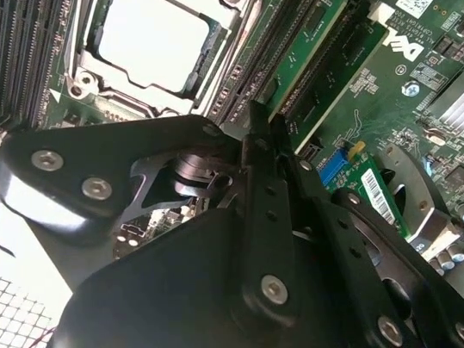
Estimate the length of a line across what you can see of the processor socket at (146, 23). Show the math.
Real size ≈ 7.5 cm
Edge pixels: (80, 9), (241, 45)
Size in pixels = √((241 − 80)² + (45 − 9)²) = 165 px
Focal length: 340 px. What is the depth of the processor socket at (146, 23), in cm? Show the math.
Depth = focal length × real size ÷ size in pixels = 340 × 7.5 ÷ 165 = 15.5 cm
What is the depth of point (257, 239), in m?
0.074
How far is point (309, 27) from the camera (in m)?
0.148
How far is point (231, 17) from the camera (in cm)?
14.9
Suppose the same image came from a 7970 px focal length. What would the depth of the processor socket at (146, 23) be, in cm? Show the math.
Depth = focal length × real size ÷ size in pixels = 7970 × 7.5 ÷ 165 = 362.3 cm
